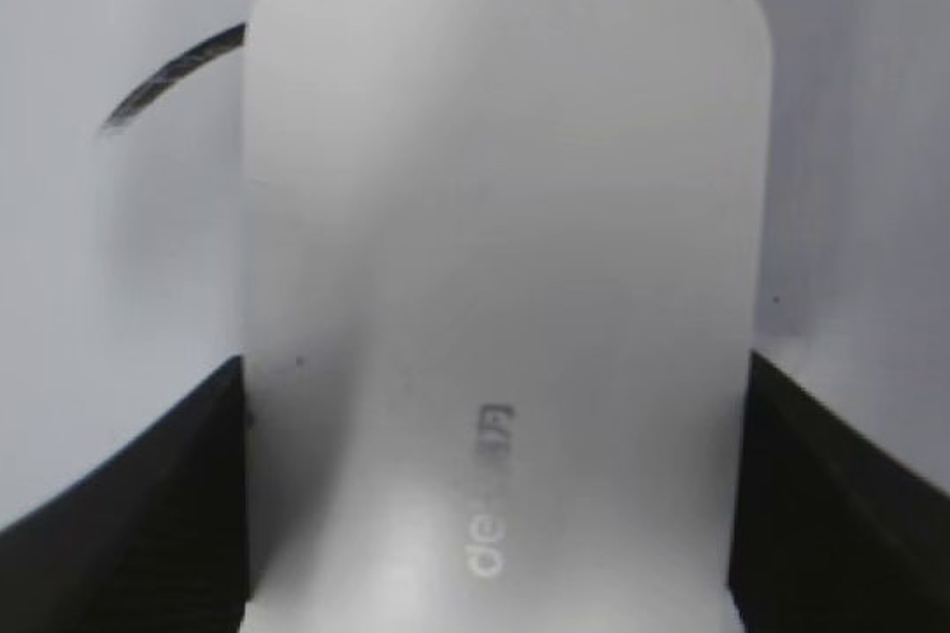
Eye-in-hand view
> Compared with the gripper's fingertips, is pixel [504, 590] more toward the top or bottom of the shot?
Bottom.
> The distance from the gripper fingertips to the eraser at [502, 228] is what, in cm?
3.2 cm.
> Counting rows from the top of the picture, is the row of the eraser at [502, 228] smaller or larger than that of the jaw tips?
Smaller.
